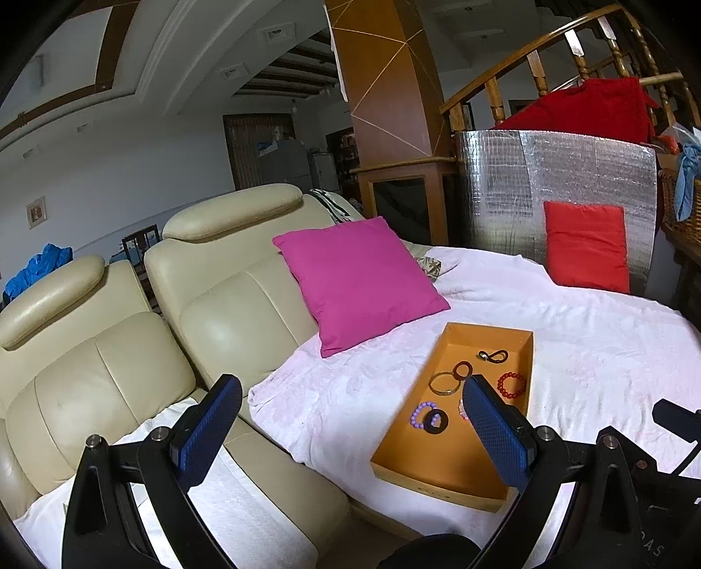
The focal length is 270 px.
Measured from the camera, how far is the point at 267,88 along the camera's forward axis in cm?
319.9

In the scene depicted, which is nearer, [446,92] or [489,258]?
[489,258]

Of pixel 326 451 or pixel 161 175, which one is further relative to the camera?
pixel 161 175

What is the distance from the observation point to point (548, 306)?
640 mm

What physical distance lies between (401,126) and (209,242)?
902mm

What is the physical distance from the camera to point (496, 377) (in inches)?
18.06

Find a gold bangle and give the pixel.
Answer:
[445, 383]

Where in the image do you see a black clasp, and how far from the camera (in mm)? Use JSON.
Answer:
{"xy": [493, 356], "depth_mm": 513}

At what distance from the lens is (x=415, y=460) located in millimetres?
354

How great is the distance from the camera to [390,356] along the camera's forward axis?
2.015 feet

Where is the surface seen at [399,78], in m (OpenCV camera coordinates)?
(0.213, -0.961, 0.852)

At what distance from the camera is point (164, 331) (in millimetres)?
649

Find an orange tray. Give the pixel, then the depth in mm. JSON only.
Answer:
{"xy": [408, 455], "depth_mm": 365}

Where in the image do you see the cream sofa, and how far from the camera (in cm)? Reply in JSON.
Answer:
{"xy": [132, 350], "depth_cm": 54.8}

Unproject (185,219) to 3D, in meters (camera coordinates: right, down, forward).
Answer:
(-0.489, -0.243, 0.669)

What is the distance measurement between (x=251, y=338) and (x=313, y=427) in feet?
0.926

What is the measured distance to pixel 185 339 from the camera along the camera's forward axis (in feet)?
2.054

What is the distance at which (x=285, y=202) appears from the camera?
2.929ft

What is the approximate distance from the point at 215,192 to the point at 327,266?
403.1 cm

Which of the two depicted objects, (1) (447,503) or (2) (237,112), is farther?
(2) (237,112)

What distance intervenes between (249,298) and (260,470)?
432mm
